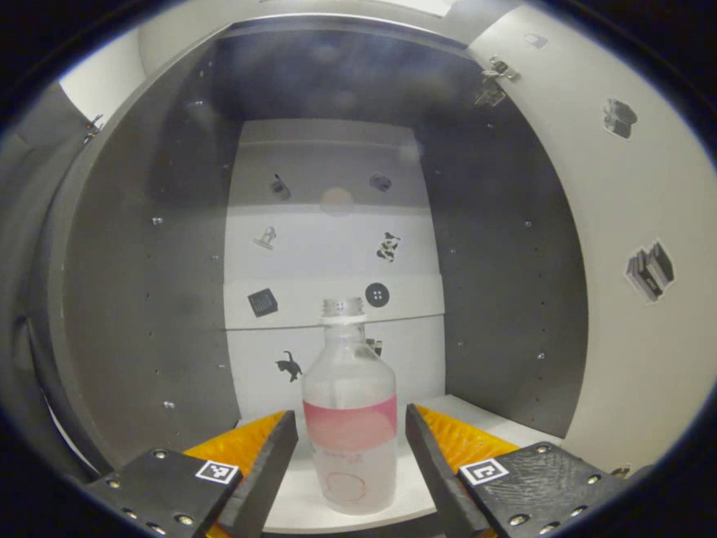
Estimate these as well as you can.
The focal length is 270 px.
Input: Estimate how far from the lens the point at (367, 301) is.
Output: 42 cm from the camera.
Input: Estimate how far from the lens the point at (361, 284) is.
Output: 43 cm from the camera.
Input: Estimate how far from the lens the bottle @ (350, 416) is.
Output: 13 cm from the camera.
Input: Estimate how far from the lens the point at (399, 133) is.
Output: 53 cm from the camera.
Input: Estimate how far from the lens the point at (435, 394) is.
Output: 41 cm from the camera.
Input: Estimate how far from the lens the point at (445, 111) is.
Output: 38 cm from the camera.
